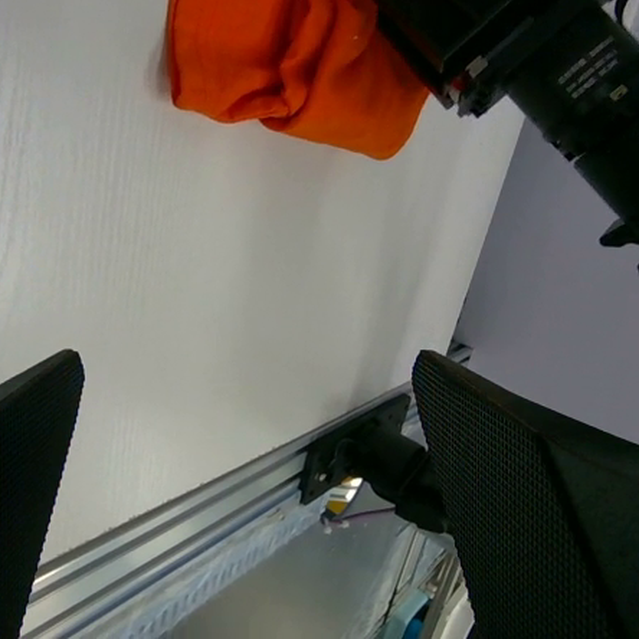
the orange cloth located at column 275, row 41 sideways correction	Right by 14 millimetres.
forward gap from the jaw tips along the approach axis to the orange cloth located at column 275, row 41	201 millimetres.
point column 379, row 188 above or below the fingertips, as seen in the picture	Above.
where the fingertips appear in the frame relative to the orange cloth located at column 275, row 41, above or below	Below.
